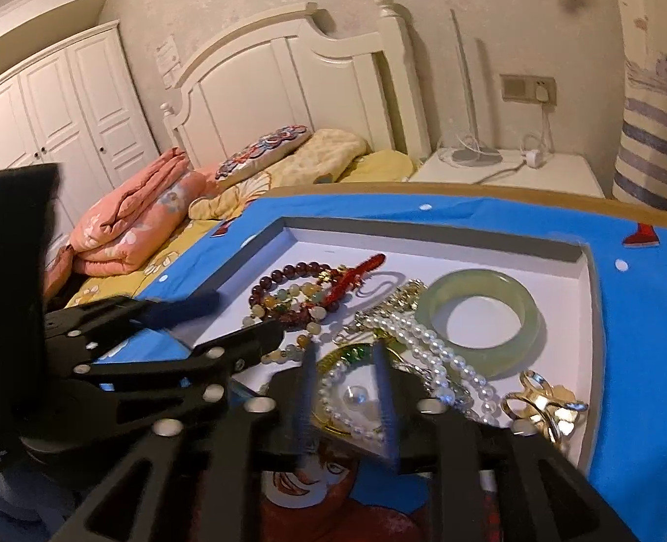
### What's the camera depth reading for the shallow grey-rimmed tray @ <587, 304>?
Around 13.6 cm

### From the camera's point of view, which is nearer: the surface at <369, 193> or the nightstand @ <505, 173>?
The surface at <369, 193>

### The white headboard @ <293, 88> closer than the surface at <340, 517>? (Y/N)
N

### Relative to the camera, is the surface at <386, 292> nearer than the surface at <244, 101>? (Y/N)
Y

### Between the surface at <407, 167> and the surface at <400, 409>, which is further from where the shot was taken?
The surface at <407, 167>

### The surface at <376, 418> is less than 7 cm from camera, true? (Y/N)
N

